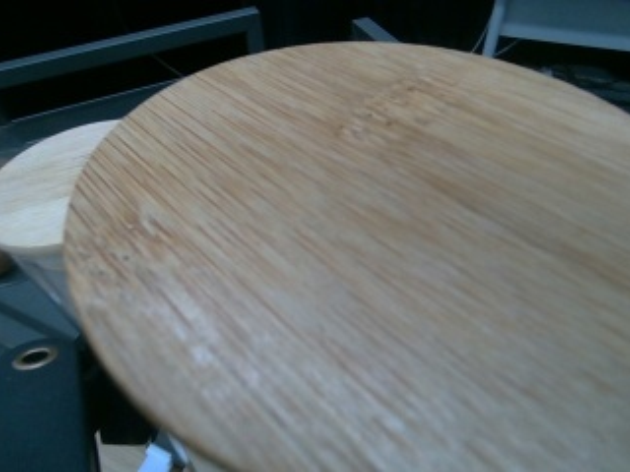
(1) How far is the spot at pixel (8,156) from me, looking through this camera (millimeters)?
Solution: Looks like 198mm.
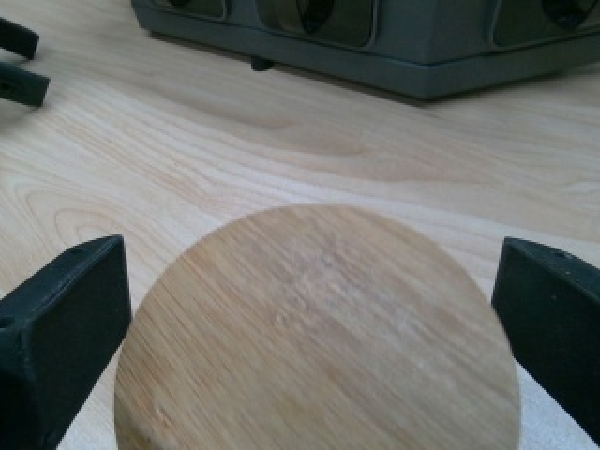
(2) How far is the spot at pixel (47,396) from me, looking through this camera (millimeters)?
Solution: Looks like 61mm.
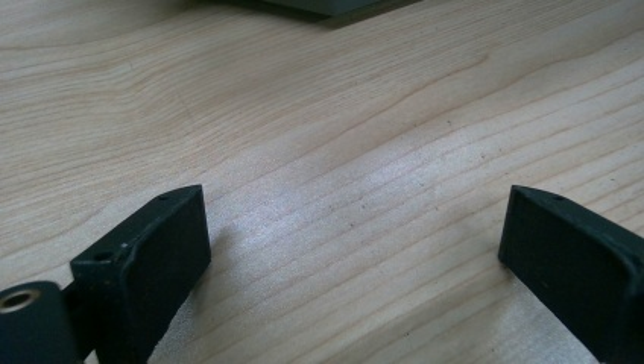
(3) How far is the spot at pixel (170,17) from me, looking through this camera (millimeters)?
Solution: Looks like 147mm.
